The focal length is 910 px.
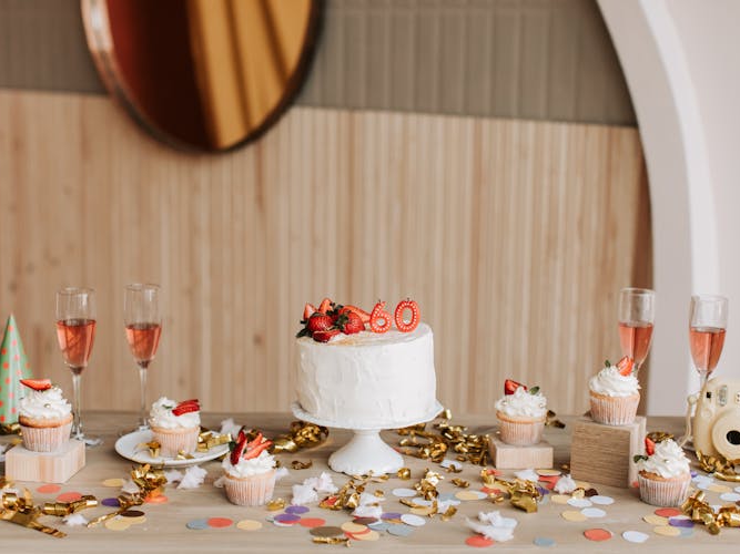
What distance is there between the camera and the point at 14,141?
3.09 meters

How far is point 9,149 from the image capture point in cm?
310

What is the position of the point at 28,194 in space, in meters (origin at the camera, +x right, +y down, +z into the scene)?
(-1.17, -0.28, 3.11)

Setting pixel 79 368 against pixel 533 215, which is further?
pixel 533 215

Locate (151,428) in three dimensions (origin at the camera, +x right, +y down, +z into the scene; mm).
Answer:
(-383, 265, 1596)

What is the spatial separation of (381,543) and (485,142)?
190 cm

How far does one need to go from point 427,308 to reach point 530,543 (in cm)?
180

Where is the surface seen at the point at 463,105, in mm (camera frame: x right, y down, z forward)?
(300, -552, 2925)

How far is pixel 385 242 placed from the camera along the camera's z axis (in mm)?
3025

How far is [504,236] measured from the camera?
2.99 metres

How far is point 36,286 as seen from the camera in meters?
3.16

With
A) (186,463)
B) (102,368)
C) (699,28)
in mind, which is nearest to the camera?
(186,463)

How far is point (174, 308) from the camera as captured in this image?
3.11 metres

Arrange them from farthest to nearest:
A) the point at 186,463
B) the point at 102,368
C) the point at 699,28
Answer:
the point at 102,368 → the point at 699,28 → the point at 186,463

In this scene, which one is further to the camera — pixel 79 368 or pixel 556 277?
pixel 556 277

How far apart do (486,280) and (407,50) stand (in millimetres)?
792

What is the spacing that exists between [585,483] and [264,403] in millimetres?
1818

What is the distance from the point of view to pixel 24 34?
3.05 m

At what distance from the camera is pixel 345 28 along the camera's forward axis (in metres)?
2.92

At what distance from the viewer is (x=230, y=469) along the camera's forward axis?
138cm

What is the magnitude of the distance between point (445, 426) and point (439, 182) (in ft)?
4.52

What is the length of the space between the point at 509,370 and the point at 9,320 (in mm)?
1734

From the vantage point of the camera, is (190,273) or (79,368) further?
(190,273)
